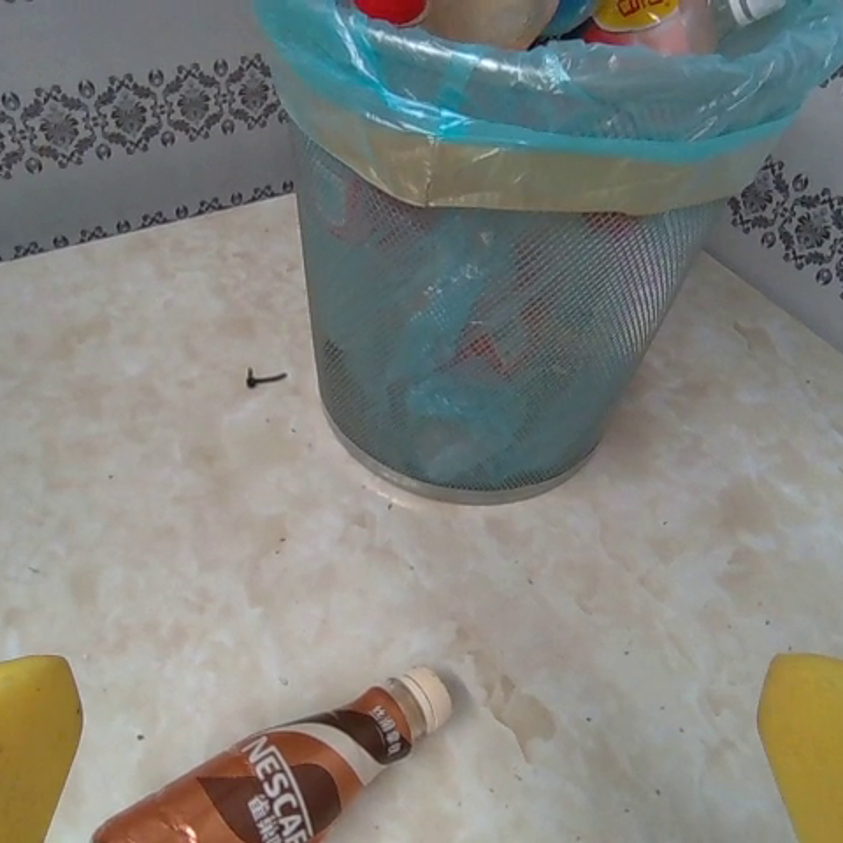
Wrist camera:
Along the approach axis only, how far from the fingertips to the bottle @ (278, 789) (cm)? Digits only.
12.1
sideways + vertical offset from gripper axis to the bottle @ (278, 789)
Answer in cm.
5.7 left / 18.4 down
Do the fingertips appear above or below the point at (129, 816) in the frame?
above
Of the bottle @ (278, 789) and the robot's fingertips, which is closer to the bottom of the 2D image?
the bottle @ (278, 789)
